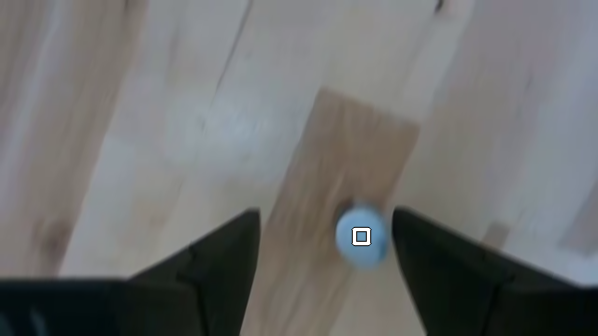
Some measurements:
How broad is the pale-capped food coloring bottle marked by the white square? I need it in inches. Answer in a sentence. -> The physical width of the pale-capped food coloring bottle marked by the white square comes out to 0.7 in.
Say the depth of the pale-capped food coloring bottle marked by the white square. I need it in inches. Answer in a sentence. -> The distance between the lens and the pale-capped food coloring bottle marked by the white square is 4.3 in.
